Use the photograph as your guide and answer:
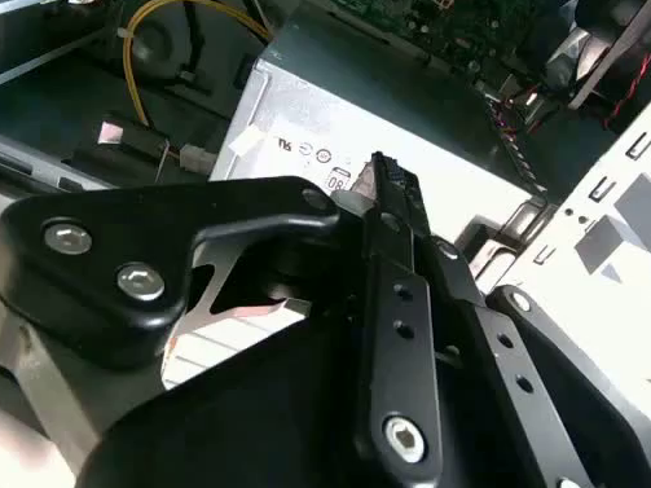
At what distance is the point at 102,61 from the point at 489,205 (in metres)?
0.27

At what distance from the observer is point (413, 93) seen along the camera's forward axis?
0.26 m

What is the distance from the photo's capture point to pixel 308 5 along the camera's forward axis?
12.62 inches

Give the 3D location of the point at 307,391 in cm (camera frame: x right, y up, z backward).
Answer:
(-0.3, -2.2, -7.8)

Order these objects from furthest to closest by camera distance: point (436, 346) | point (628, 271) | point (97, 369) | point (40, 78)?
point (628, 271) > point (40, 78) > point (436, 346) > point (97, 369)

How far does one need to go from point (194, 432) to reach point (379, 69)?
0.805ft

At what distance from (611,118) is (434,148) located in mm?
71

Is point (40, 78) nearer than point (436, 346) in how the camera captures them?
No

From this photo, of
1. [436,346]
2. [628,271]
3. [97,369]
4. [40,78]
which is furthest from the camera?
[628,271]

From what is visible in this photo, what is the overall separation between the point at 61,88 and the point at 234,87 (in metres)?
0.11

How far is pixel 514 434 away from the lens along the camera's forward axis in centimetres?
7.3

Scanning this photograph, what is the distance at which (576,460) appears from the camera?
0.07m

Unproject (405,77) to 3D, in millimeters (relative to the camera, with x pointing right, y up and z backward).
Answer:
(46, 96, -288)

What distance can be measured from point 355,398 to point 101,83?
1.039ft

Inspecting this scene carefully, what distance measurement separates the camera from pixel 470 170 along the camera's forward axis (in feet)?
0.71

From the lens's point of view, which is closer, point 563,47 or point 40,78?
point 563,47

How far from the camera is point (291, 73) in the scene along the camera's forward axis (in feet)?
0.66

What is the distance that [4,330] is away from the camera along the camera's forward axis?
0.08m

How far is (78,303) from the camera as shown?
7.0 centimetres

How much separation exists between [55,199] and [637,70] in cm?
19.8

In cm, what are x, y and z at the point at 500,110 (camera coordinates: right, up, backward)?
(10.9, 8.4, -31.3)

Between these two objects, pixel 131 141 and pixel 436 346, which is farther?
pixel 131 141

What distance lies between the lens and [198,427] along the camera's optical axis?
6.6 cm
